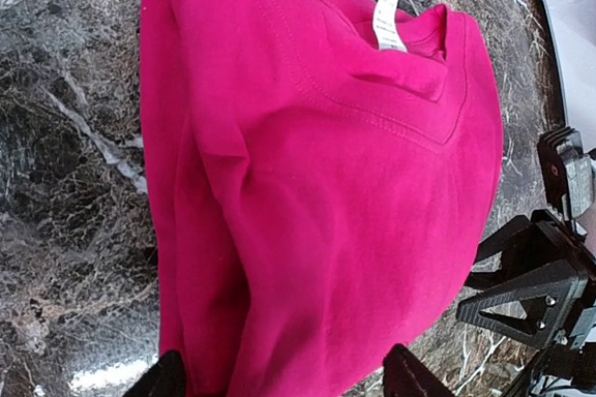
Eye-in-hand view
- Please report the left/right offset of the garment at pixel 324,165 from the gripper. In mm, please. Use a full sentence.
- Relative to the jaws, the side-to-side position of the garment at pixel 324,165 is 14 mm right.
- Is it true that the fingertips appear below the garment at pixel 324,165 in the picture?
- Yes.
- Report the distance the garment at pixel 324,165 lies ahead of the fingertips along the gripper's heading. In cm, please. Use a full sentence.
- Counting only the direction the gripper points, the garment at pixel 324,165 is ahead of the jaw tips by 5.8 cm.
